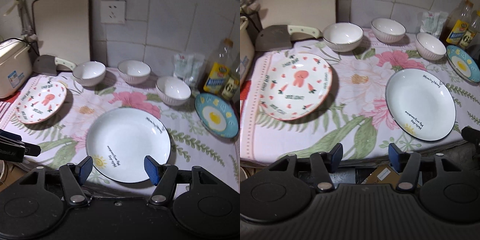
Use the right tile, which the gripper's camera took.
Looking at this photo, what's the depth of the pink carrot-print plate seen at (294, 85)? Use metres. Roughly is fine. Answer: About 0.32 m.
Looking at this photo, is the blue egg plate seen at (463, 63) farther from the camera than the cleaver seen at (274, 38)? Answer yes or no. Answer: yes
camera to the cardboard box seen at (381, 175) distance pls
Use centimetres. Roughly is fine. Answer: The depth is 100 cm.
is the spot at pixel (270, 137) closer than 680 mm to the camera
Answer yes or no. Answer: yes
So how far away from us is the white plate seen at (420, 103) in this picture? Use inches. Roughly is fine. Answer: It's 13 in away.
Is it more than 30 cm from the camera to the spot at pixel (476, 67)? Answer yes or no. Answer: yes
